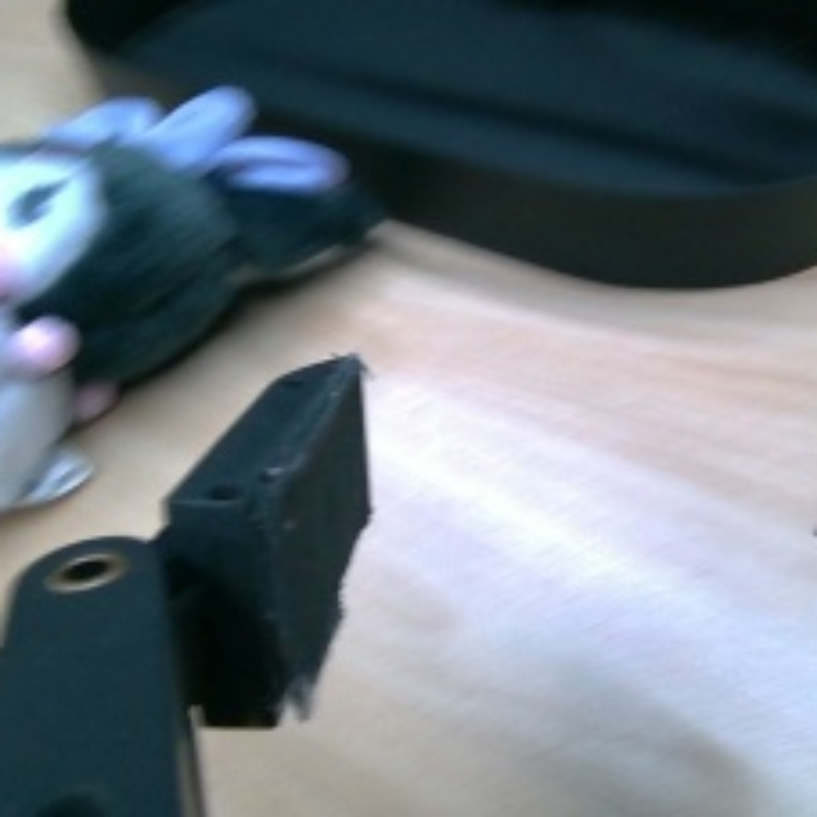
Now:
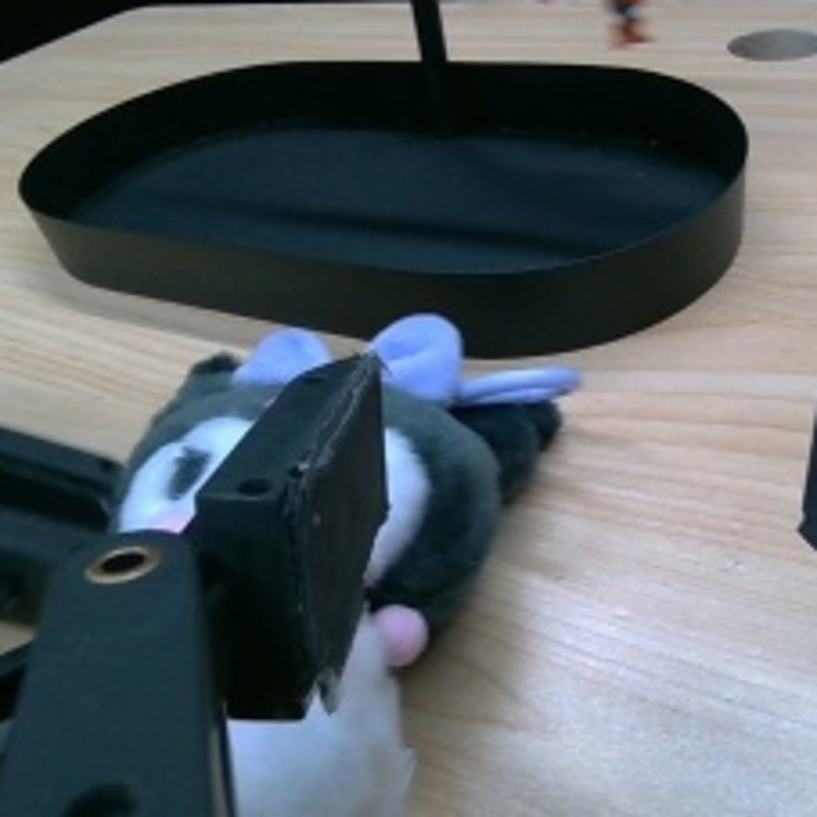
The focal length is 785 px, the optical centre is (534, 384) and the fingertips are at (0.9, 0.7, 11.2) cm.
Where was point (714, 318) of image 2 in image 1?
out of view
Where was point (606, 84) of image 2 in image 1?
out of view
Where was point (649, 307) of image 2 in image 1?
[796, 252]
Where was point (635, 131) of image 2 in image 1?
[786, 25]
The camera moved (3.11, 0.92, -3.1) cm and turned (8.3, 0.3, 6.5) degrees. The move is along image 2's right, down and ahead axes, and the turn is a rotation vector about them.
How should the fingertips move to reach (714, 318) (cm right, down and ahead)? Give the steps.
In image 1: out of view, so can't triangulate
Depth ≈ 23.5 cm
Right of the camera = (x - centre x) · depth / focal length = (714 - 534) · 23.5 / 785 = 5.4 cm
Down from the camera = (y - centre y) · depth / focal length = (318 - 384) · 23.5 / 785 = -2.0 cm
Offset = (right, down, depth) - fingertips = (5.4, -2.0, 23.5) - (0.9, 0.7, 11.2) = (4.5, -2.7, 12.3) cm
Would closing now pinch that exact spot? no
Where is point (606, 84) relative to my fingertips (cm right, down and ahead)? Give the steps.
In image 1: out of view, so can't triangulate
Depth ≈ 31.9 cm
Right of the camera = (x - centre x) · depth / focal length = (606 - 534) · 31.9 / 785 = 2.9 cm
Down from the camera = (y - centre y) · depth / focal length = (84 - 384) · 31.9 / 785 = -12.2 cm
Offset = (right, down, depth) - fingertips = (2.9, -12.2, 31.9) - (0.9, 0.7, 11.2) = (2.0, -12.9, 20.7) cm
Would closing now pinch that exact spot? no
